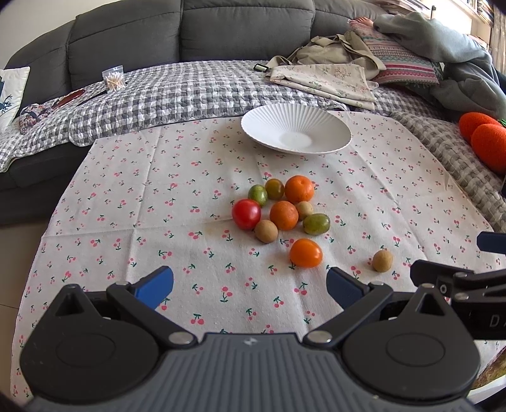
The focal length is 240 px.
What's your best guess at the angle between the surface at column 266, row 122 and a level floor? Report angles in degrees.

28

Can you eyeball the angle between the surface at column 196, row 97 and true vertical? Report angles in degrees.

62

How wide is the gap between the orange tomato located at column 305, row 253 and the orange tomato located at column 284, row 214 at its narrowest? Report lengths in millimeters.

28

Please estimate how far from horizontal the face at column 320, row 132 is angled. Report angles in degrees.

25

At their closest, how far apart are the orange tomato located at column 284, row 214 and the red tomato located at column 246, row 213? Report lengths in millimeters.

12

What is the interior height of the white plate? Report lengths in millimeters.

35

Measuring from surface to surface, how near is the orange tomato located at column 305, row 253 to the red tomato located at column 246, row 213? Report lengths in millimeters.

54

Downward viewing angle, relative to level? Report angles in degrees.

46

